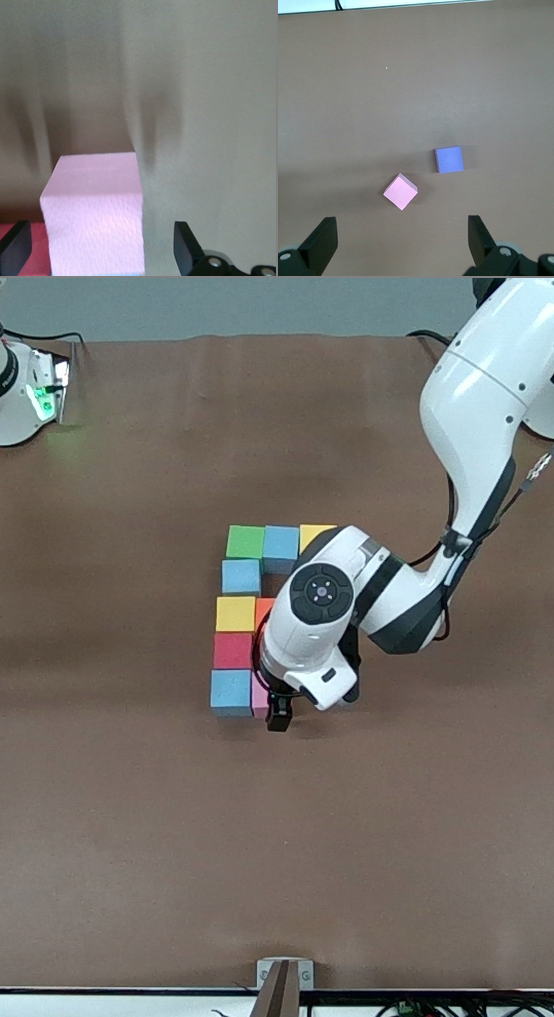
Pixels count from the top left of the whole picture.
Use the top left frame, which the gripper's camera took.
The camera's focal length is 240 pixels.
### How far into the scene is the pink block at (94,223), counting from the camera? No need to be exact.
Estimated at 14 centimetres.

### Hey, how wide's the pink block at (94,223)? No need to be exact.
6 centimetres

### length the pink block at (94,223) please
No need to be exact.
Around 8 centimetres, longest side.

